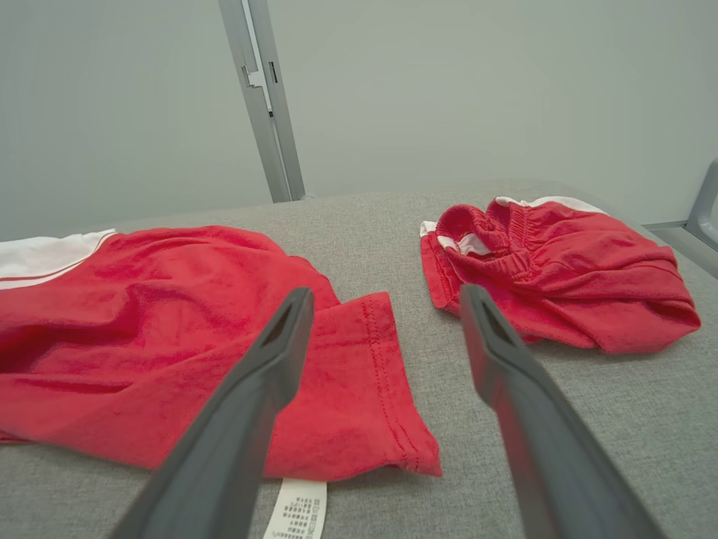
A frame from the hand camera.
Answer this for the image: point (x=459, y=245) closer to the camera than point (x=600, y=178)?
Yes.
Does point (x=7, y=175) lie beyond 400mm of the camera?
Yes.
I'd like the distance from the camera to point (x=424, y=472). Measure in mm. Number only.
166
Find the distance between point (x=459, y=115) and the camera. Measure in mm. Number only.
732
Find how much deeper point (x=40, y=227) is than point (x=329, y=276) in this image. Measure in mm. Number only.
493
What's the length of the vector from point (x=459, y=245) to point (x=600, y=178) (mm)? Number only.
707
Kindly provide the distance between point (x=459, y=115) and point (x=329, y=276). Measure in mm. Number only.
569
